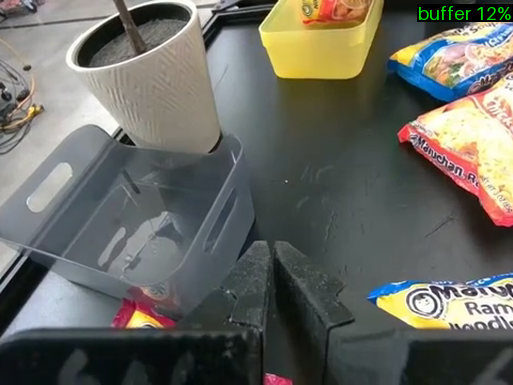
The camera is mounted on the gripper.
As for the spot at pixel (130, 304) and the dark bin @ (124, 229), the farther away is the dark bin @ (124, 229).
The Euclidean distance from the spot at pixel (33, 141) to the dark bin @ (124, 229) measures 91.9 inches.
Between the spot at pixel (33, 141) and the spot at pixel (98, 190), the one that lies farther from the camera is the spot at pixel (33, 141).
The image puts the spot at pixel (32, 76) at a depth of 115.8 inches.
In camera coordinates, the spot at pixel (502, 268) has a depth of 9.6 inches.
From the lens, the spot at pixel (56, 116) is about 93.5 inches away.
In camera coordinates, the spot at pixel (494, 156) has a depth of 10.2 inches.
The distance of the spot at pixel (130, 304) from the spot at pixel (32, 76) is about 136.4 inches.
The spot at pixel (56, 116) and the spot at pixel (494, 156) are 106.2 inches apart.
